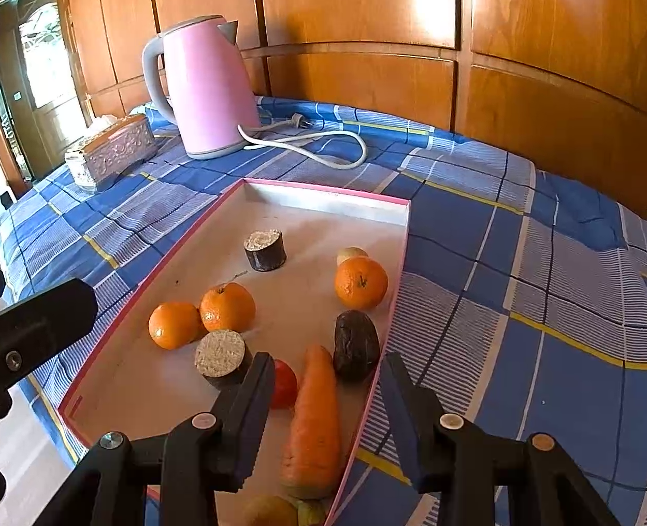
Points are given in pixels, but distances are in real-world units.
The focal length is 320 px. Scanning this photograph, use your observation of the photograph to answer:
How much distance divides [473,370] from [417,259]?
11.7 centimetres

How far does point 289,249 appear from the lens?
0.962 ft

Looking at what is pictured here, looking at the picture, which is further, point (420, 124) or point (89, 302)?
point (420, 124)

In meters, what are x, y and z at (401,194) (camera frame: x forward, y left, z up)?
(0.358, -0.091, 0.080)

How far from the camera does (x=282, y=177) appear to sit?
411 mm

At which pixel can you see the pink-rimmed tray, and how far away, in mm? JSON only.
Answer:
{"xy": [322, 189], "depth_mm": 323}

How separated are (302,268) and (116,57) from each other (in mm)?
1134

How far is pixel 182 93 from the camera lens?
42.3cm

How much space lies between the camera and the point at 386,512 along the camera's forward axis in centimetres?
13.1

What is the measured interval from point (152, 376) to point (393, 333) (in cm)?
18.0

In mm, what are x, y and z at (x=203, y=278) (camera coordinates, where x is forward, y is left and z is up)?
(270, 107, -13)

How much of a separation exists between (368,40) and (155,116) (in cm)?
65.4

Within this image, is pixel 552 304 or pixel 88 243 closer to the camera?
pixel 552 304

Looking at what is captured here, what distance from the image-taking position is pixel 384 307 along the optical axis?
234mm

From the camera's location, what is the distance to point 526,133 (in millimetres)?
385

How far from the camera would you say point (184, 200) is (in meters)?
0.39

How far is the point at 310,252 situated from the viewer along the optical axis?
28.9 cm

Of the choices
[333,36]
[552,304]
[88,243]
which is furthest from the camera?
[333,36]
